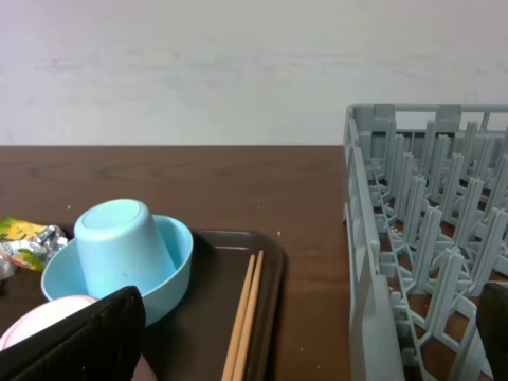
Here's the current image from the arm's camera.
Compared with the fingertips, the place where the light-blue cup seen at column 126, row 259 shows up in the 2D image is higher.
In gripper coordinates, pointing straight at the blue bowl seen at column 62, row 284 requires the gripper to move down.
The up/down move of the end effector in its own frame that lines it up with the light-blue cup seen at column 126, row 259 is 90 millimeters down.
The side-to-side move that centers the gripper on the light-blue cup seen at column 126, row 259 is 138 millimeters to the left.
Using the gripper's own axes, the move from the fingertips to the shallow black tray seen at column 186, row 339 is 95 millimeters to the left, 155 millimeters down and 129 millimeters forward.
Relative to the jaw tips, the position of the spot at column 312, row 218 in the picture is higher.
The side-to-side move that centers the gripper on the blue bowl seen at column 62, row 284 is 199 millimeters to the left.
